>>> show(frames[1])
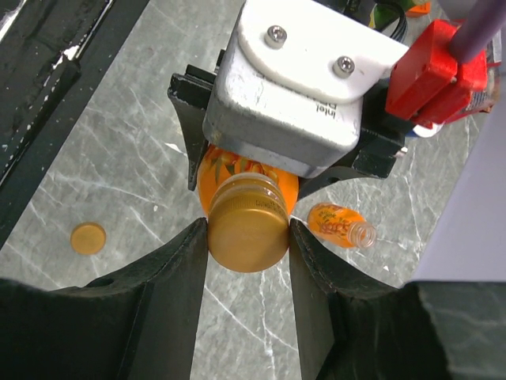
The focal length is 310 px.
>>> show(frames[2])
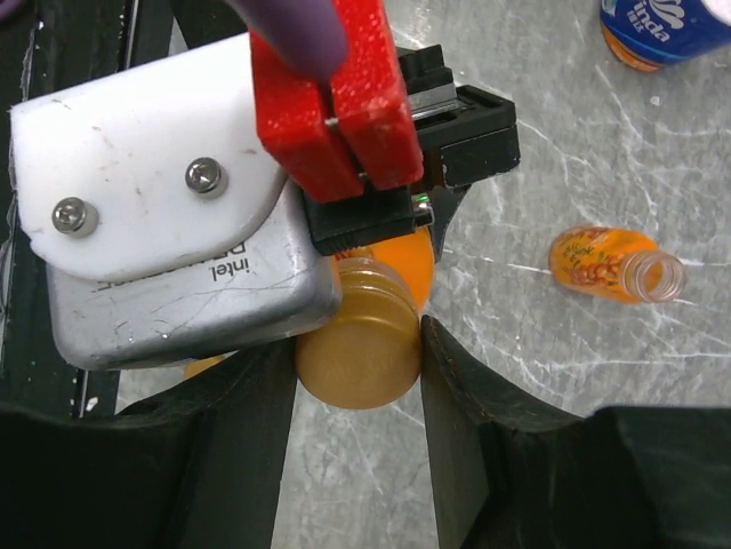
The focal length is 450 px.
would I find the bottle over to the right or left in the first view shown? right
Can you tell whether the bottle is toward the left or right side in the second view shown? right
